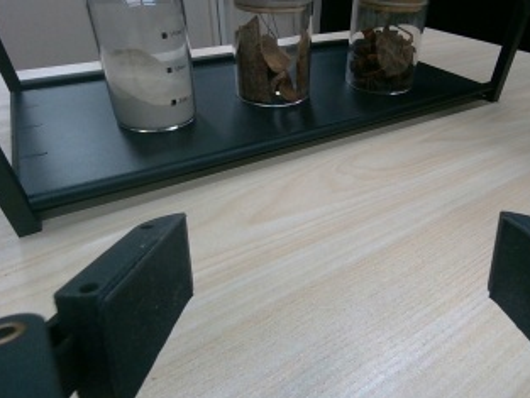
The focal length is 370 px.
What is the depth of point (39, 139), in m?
0.241
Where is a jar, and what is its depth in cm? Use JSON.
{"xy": [386, 21], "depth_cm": 30.3}
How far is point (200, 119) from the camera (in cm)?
27.9
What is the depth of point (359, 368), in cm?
13.5
